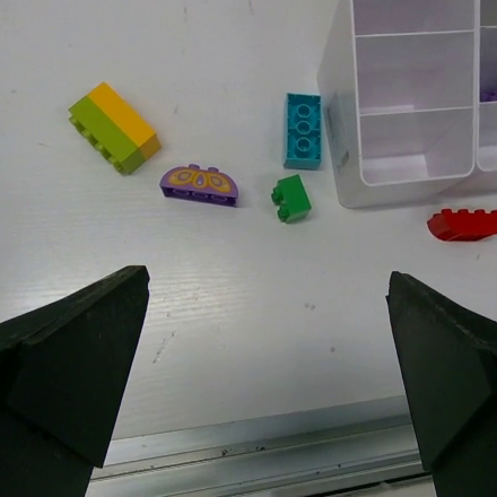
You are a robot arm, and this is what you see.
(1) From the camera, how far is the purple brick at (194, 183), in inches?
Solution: That's 14.0 in.
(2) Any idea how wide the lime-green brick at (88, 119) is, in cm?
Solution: The lime-green brick at (88, 119): about 2.4 cm.
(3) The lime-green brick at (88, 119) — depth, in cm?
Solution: 35.8 cm, roughly.
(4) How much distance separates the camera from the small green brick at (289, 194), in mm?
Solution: It's 366 mm away.
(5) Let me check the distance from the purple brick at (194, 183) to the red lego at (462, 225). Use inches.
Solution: Just about 9.0 in.
